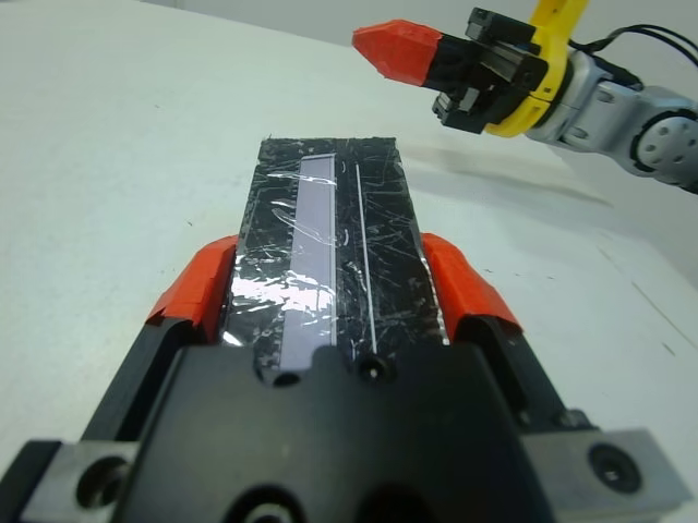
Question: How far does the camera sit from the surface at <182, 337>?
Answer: 8.0 cm

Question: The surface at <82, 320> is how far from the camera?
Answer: 11.1 cm

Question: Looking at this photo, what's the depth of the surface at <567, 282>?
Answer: 17.5 cm

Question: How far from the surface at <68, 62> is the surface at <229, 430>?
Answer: 41.9 cm

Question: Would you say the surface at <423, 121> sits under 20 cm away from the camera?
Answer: no

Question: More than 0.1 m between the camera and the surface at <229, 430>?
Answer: no

